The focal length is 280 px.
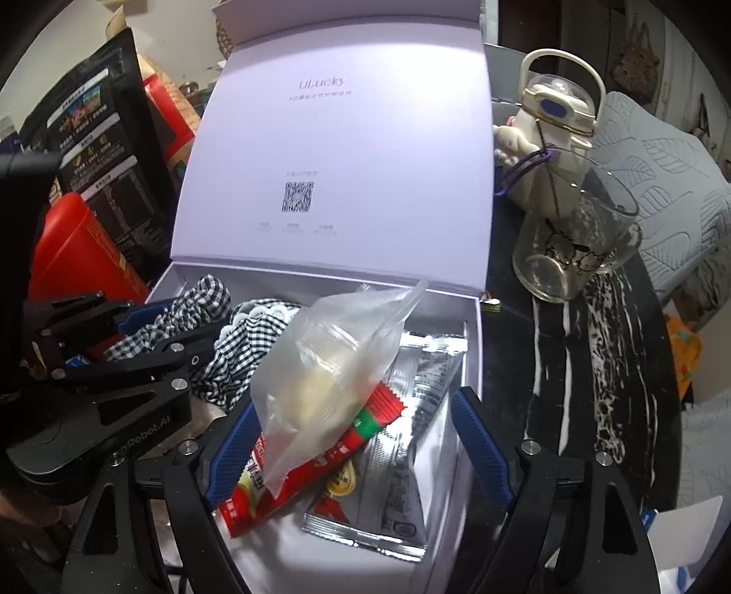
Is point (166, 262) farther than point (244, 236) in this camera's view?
Yes

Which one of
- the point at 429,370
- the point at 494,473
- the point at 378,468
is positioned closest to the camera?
the point at 494,473

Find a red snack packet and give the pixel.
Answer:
(315,465)

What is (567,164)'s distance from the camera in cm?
18.3

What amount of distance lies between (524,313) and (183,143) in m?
0.317

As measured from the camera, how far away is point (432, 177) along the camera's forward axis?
13.7cm

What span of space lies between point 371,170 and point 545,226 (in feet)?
0.409

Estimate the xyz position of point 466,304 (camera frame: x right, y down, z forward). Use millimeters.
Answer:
(57, -4, 142)

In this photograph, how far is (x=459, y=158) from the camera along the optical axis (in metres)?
0.132

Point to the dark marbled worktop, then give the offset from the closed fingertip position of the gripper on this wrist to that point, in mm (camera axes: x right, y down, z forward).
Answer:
(589, 347), offset (189, -6, 45)

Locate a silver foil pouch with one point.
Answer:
(402, 457)

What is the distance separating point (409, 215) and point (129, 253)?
0.274 metres

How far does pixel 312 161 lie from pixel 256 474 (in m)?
0.178

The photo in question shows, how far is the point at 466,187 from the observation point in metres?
0.134

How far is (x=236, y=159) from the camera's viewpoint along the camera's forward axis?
164 millimetres

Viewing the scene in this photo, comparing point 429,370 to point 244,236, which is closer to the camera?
point 429,370

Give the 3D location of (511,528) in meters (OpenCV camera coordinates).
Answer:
(0.036, 0.051, 0.044)

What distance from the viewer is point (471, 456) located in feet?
0.283

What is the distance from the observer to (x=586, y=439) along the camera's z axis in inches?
5.31

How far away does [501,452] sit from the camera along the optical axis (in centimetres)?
7.1
